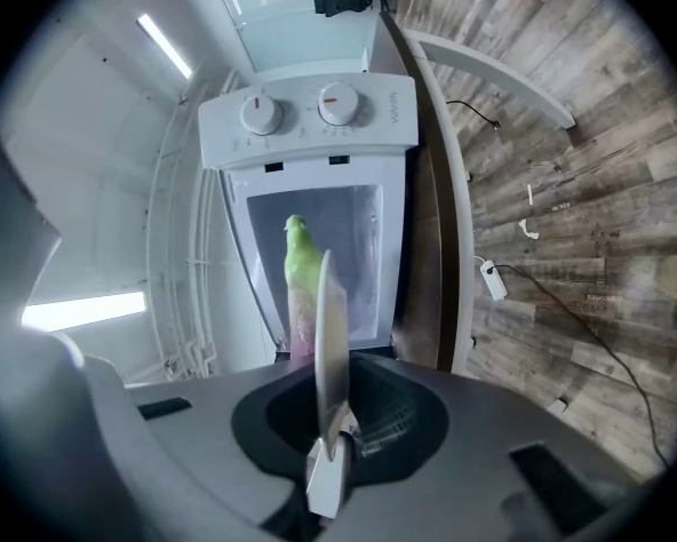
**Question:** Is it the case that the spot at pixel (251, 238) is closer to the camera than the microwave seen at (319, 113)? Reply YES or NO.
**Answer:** NO

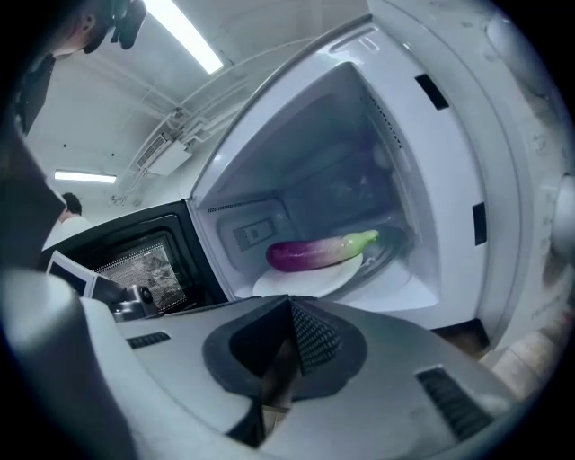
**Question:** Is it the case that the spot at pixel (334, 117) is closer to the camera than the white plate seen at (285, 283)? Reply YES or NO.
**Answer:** YES

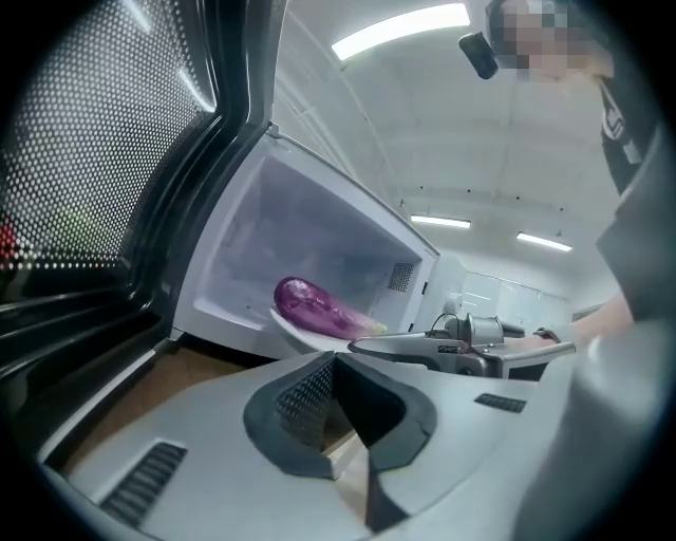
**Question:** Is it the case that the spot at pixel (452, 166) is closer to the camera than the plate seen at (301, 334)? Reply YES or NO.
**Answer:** NO

